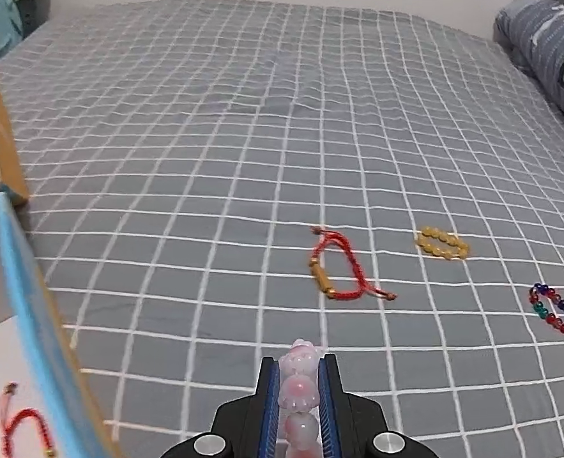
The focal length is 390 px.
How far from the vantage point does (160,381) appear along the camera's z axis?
257 mm

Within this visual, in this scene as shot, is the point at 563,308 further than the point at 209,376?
Yes

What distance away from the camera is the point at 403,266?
36.1 centimetres

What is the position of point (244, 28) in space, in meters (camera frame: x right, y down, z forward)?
(-0.095, -0.504, 0.891)

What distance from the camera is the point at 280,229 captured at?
1.280ft

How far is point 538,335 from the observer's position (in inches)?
11.96

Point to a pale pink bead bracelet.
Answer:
[300, 402]

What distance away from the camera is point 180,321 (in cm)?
29.6

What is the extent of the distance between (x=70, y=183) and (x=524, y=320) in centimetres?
52.8

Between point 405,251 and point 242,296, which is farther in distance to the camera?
point 405,251

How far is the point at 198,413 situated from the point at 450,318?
223mm

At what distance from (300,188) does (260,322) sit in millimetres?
193

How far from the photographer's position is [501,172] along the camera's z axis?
540 millimetres

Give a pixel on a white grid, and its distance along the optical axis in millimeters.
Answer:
[364,114], 630 millimeters

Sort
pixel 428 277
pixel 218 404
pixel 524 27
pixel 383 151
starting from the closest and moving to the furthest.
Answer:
pixel 218 404
pixel 428 277
pixel 383 151
pixel 524 27

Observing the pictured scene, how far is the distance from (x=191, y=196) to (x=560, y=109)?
93.7 cm

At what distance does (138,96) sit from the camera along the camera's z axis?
638 mm

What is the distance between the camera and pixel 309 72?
750 mm

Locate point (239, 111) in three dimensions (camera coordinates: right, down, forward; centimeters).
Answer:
(-6.8, -18.6, 60.0)
